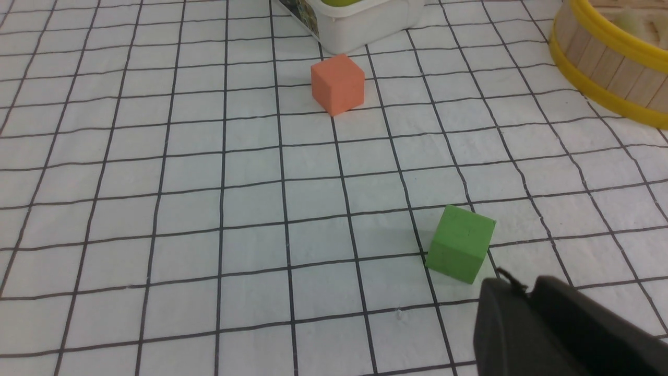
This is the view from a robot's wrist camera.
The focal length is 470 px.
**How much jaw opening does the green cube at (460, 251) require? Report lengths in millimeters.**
That'd be about 35 millimeters.

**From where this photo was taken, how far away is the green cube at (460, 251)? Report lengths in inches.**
It's roughly 12.0 inches from the lens.

